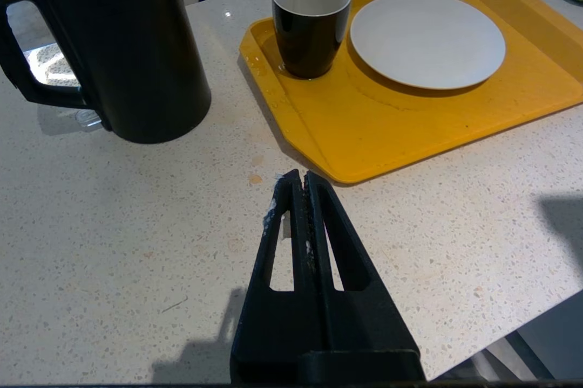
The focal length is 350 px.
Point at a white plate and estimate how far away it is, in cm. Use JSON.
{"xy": [428, 42], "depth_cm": 47.4}
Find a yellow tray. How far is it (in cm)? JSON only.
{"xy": [366, 124], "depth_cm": 41.9}
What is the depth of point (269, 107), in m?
0.402
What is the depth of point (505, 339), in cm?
31.2
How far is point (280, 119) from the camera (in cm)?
39.1
